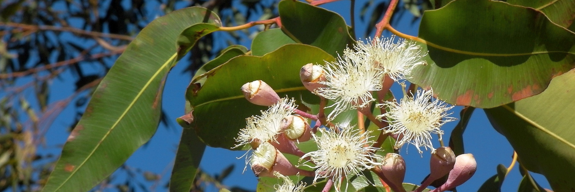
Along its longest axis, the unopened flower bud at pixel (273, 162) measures 28 mm.
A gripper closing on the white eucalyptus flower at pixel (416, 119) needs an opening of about 34 mm.
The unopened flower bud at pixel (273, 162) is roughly 12 mm across.
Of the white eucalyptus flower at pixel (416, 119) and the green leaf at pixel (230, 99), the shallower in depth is the white eucalyptus flower.
